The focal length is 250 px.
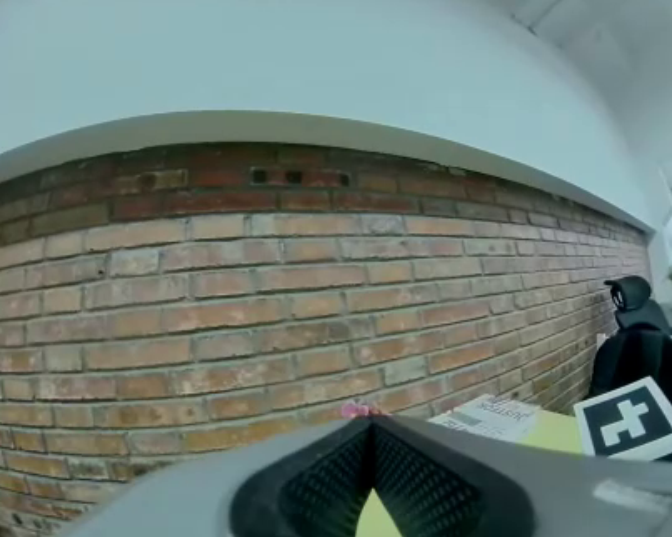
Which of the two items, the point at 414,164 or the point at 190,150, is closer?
the point at 190,150

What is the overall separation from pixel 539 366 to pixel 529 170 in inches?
25.63

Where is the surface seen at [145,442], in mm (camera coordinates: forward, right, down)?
(362, -380, 324)

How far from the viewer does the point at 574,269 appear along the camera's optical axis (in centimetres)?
82.4

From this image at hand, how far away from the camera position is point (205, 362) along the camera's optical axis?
0.431 metres

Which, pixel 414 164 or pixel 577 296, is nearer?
pixel 414 164

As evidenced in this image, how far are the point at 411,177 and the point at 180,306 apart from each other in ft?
2.038

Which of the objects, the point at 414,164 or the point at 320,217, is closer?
the point at 320,217

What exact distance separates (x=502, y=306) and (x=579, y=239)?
28.68 inches

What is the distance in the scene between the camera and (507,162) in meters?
0.614

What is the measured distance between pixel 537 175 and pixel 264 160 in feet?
2.746

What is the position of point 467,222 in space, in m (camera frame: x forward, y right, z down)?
(0.675, 0.379, -0.141)

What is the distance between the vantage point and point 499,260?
684 mm

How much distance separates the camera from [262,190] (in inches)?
21.02

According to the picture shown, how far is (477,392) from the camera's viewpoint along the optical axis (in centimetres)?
56.8

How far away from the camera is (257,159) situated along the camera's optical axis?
54.5 cm

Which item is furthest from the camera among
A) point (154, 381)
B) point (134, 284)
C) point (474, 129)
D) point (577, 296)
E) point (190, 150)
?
point (577, 296)

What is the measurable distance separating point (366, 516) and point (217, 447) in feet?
0.998

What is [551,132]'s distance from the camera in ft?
2.399

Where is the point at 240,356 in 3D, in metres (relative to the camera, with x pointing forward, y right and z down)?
(0.450, -0.184, 0.163)

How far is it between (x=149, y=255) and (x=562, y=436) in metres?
0.906

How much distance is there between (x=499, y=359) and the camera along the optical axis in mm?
610

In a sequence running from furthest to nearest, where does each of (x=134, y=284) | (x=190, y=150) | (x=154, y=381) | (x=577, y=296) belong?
(x=577, y=296), (x=190, y=150), (x=134, y=284), (x=154, y=381)
